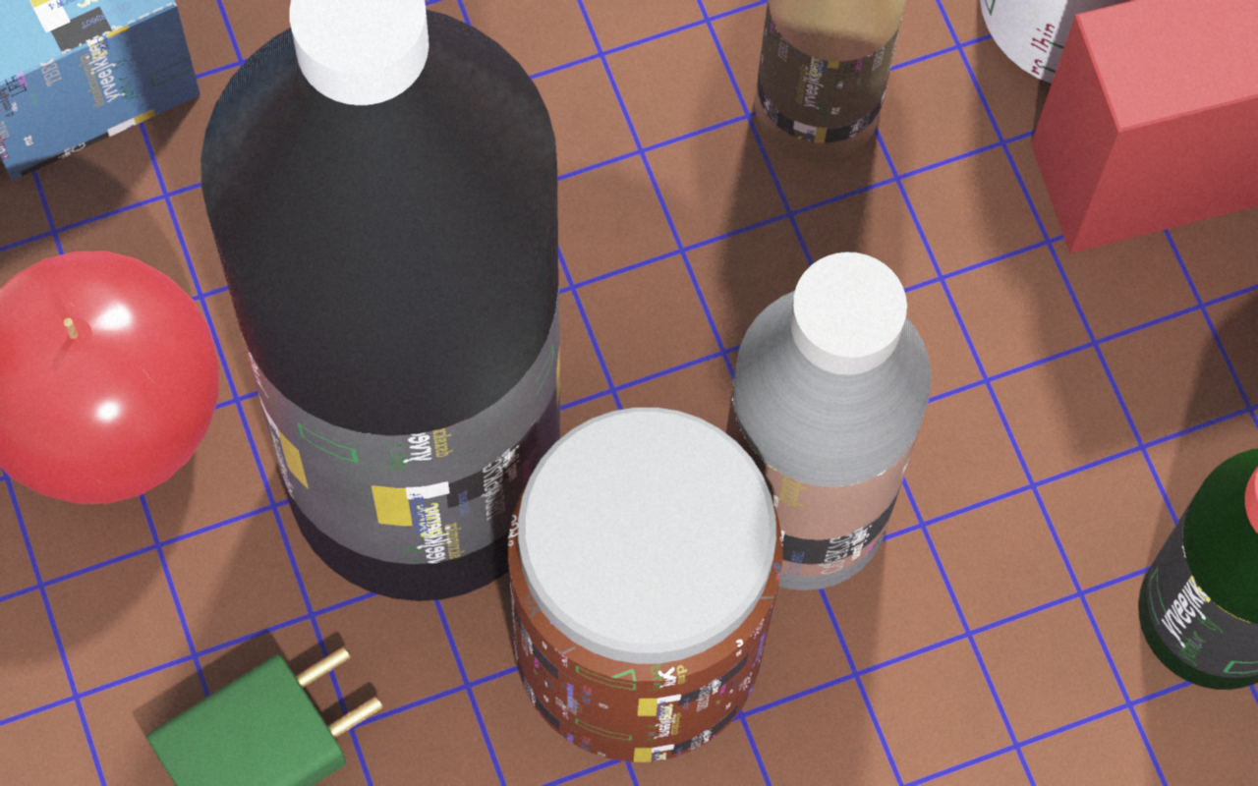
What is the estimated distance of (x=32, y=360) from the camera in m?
0.876

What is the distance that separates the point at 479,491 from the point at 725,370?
0.141 m

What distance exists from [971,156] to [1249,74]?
0.393 ft

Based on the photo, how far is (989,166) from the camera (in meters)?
0.983

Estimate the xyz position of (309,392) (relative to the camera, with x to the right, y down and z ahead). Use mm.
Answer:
(-83, 0, 765)

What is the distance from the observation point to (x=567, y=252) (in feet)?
3.178

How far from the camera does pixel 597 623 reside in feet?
2.616

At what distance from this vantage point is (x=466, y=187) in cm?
69.2

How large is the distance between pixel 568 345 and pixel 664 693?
0.549ft

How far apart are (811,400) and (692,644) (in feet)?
0.243

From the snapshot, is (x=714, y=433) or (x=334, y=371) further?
(x=714, y=433)

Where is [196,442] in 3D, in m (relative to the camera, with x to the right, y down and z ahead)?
(-0.134, 0.015, 0.907)

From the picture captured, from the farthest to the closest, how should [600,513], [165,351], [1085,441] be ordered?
[1085,441] > [165,351] > [600,513]

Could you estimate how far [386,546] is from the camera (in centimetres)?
87.4

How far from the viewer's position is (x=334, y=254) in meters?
0.694

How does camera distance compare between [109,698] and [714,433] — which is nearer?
[714,433]

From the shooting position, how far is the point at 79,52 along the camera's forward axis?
0.922 m

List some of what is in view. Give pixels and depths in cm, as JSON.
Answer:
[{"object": "jar", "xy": [643, 583], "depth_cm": 80.2}]
